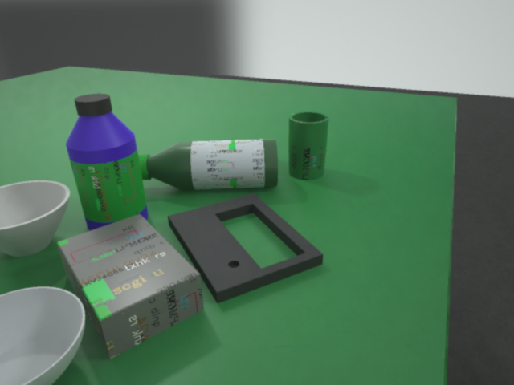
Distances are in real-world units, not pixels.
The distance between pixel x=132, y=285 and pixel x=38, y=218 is 12.1 cm.
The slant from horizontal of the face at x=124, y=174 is 90 deg.
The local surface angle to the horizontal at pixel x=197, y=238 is 0 deg.
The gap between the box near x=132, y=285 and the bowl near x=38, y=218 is 2.9 cm.
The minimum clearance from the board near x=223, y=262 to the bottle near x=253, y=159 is 1.7 cm.
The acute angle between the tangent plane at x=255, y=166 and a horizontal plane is 73 deg.
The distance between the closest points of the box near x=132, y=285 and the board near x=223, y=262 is 1.1 cm.
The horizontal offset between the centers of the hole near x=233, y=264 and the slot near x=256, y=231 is 5.1 cm.
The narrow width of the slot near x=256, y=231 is 4.3 cm.
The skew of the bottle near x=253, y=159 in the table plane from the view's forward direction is 88 deg.
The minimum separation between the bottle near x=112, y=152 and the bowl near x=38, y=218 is 0.7 cm.
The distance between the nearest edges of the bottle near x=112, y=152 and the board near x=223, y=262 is 2.7 cm.
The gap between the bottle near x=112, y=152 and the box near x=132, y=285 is 3.3 cm.
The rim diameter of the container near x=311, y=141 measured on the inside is 4.0 cm.
